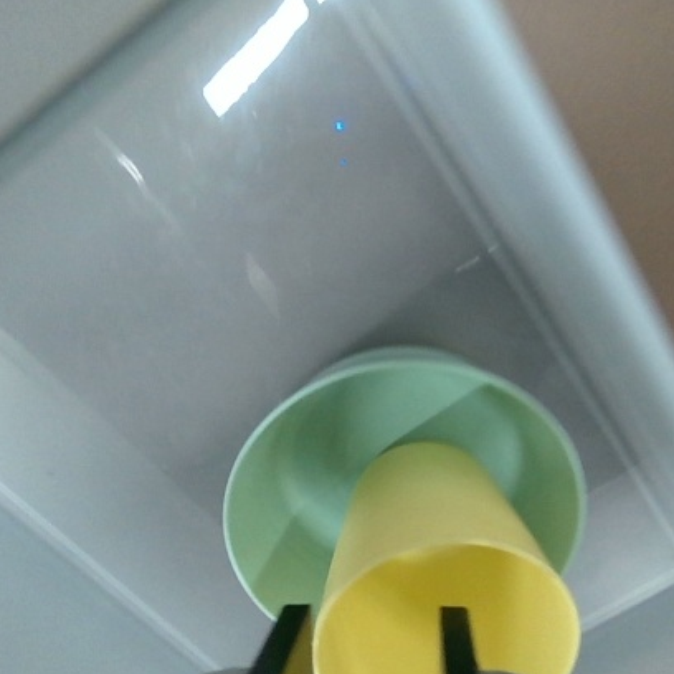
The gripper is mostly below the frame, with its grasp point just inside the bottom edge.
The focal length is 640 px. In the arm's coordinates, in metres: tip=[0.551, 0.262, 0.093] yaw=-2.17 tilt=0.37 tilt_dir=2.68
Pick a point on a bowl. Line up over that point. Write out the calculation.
Bowl: pixel (351, 451)
Where the gripper would land: (374, 502)
Error right in the image ≈ -0.009 m
Error up in the image ≈ -0.004 m
Image right, in the arm's axes = (cos(yaw), sin(yaw)) = (cos(-2.17), sin(-2.17)) = (-0.564, -0.826)
Image up, in the arm's axes = (-sin(yaw), cos(yaw)) = (0.826, -0.564)
Move = error right × image right + error up × image up = -0.009 × (-0.564, -0.826) + (-0.004) × (0.826, -0.564) = (0.002, 0.010) m
New position = tip + move = (0.551, 0.262) + (0.002, 0.010) = (0.553, 0.272) m
Distance to move = √(0.002² + 0.010²) = 0.010 m
Lined up before the move (within 0.02 m)? 0.010 < 0.02, so yes
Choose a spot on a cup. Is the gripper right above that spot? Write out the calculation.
Cup: pixel (435, 567)
Where the gripper would land: (374, 502)
Error right in the image ≈ 0.022 m
Error up in the image ≈ -0.036 m
Image right, in the arm's axes = (cos(yaw), sin(yaw)) = (cos(-2.17), sin(-2.17)) = (-0.564, -0.826)
Image up, in the arm's axes = (-sin(yaw), cos(yaw)) = (0.826, -0.564)
Move = error right × image right + error up × image up = 0.022 × (-0.564, -0.826) + (-0.036) × (0.826, -0.564) = (-0.042, 0.002) m
New position = tip + move = (0.551, 0.262) + (-0.042, 0.002) = (0.509, 0.264) m
Distance to move = √((-0.042)² + 0.002²) = 0.042 m
Lined up (within 0.02 m)? 0.042 ≥ 0.02, so no
